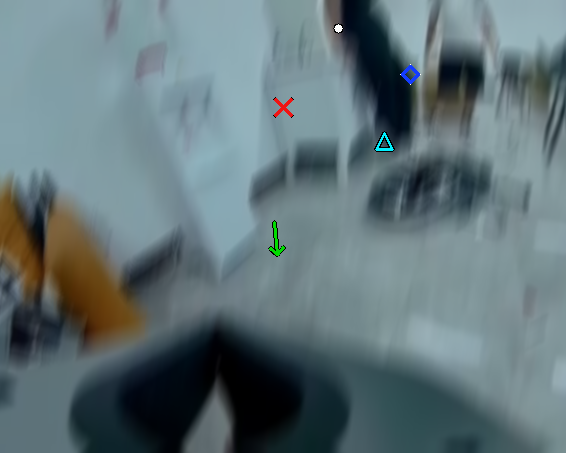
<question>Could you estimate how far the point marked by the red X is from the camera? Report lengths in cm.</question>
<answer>147.6</answer>
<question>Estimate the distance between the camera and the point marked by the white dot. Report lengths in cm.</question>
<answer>116.5</answer>
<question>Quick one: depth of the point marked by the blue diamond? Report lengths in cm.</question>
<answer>151.3</answer>
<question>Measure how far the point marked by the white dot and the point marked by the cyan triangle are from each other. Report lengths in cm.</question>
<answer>113.2</answer>
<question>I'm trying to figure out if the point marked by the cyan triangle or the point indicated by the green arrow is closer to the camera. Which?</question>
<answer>point indicated by the green arrow</answer>
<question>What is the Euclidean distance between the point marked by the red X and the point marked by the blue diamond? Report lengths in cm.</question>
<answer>103.2</answer>
